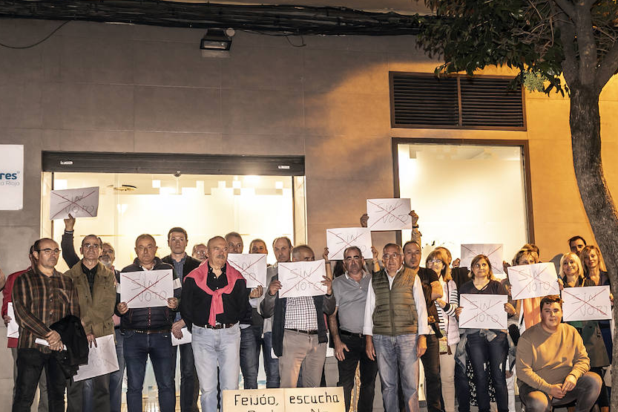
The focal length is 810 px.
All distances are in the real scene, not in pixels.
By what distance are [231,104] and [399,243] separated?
312 centimetres

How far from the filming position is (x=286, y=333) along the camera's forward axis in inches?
386

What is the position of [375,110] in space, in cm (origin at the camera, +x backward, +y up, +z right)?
(-1194, 140, 99)

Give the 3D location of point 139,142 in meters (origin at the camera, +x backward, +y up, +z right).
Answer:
(-11.28, 0.86, -2.31)

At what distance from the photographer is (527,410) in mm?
8983

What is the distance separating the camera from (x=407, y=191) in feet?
39.0

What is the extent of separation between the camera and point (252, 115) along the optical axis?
1161 cm

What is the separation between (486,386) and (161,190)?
16.9 feet

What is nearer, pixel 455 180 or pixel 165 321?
pixel 165 321

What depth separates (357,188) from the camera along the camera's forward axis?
11.7 m

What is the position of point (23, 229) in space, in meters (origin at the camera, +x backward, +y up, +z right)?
(-10.83, -0.30, -3.71)

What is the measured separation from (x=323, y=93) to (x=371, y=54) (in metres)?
0.98

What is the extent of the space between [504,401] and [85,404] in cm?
507

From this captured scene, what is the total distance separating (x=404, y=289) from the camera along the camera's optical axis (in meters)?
9.17

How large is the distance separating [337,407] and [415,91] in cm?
534

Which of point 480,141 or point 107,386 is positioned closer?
point 107,386

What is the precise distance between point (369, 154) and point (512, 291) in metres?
3.07

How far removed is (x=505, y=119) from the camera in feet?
40.4

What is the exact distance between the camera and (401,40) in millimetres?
12228

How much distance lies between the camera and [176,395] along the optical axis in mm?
10472

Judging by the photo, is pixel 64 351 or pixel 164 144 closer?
pixel 64 351
